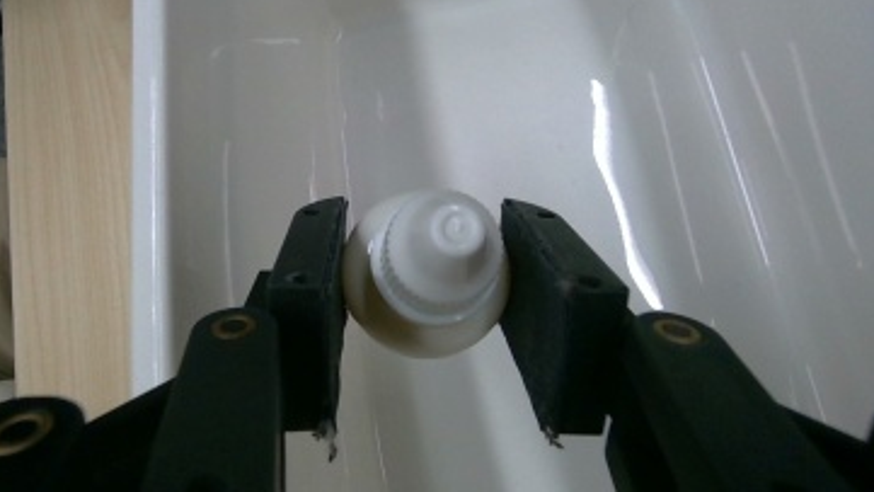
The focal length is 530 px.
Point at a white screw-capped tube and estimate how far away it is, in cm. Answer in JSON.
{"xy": [427, 267], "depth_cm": 8.3}
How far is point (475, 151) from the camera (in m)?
0.218
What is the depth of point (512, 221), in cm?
9.5
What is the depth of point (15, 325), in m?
0.239
